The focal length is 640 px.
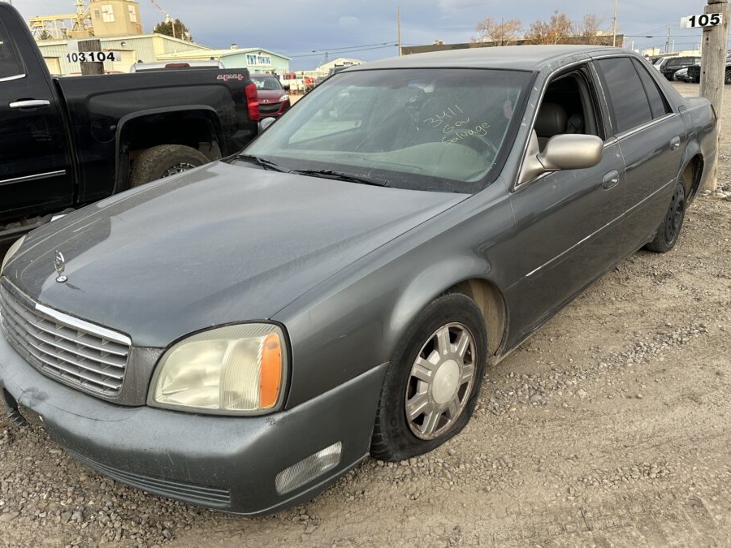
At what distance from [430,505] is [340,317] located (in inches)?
34.0

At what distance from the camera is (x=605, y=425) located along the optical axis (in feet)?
9.44

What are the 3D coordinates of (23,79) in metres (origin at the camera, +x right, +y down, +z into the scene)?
(-2.51, -1.42, 4.68)

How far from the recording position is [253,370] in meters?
1.93

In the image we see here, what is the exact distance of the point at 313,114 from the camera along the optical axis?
147 inches

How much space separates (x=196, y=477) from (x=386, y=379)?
705 millimetres

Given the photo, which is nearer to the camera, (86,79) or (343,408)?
(343,408)

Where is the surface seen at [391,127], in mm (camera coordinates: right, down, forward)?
(130, -747, 3233)

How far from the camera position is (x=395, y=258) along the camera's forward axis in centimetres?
227

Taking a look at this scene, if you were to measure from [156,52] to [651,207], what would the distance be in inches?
1965

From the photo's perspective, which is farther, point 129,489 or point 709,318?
point 709,318

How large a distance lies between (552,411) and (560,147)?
4.04 ft

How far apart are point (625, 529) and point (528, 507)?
1.11ft

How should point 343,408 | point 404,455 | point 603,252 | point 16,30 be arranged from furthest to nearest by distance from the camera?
point 16,30, point 603,252, point 404,455, point 343,408

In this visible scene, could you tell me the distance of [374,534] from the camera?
7.41 feet

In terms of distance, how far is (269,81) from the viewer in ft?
66.5

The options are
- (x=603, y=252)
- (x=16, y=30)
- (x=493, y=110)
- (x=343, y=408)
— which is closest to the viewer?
(x=343, y=408)

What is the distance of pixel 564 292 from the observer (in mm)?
3377

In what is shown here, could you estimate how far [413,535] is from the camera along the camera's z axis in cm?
224

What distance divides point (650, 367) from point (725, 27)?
17.5ft

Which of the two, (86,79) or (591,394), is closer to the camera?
(591,394)

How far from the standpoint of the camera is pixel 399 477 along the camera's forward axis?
256 cm

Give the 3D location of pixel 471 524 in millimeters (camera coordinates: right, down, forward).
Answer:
(381, 902, 2284)
